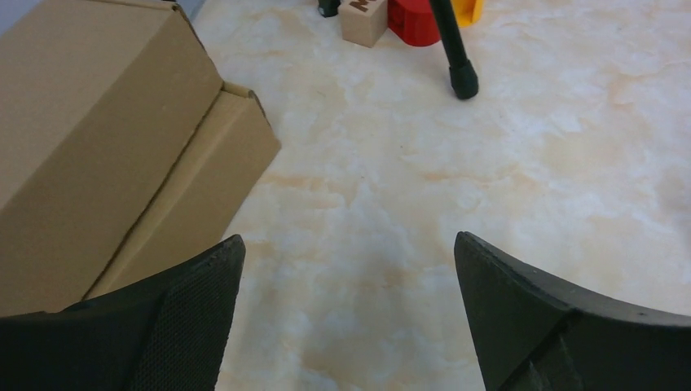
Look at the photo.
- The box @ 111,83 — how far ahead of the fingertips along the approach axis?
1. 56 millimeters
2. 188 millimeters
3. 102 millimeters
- 1
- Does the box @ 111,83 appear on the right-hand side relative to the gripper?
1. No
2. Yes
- 1
